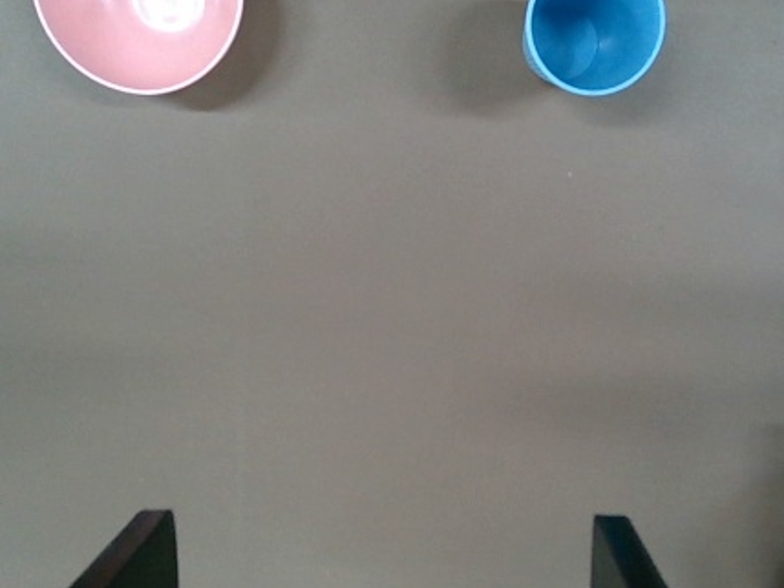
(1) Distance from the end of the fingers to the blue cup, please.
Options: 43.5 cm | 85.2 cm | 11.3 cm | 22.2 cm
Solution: 43.5 cm
